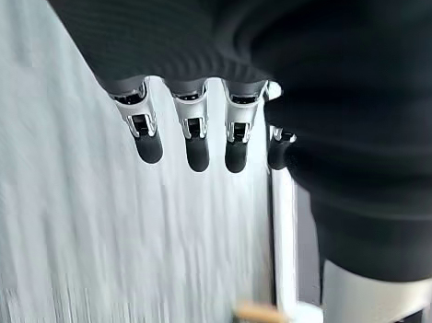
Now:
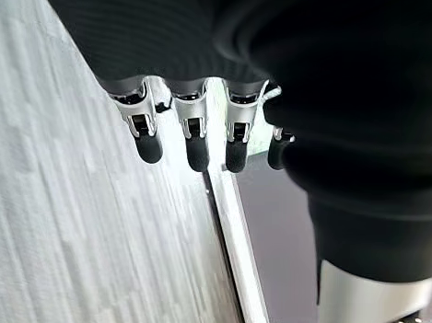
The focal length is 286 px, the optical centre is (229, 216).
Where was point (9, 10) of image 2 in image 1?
out of view
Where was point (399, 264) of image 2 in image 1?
on the gripper
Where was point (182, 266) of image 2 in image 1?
[237, 232]
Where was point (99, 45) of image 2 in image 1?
on the gripper
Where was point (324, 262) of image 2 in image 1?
on the gripper
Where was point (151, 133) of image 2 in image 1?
on the gripper
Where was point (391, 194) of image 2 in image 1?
on the gripper
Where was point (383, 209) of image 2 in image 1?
on the gripper
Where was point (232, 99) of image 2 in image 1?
on the gripper
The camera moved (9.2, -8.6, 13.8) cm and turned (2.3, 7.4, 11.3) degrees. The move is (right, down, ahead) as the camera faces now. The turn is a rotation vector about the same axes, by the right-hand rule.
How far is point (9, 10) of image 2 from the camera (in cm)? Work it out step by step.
In image 1: out of view, so can't triangulate
Estimated depth ≈ 77.4 cm
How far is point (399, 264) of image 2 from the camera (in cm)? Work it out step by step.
In image 1: it moves with the camera, so can't triangulate
Estimated depth ≈ 7.5 cm
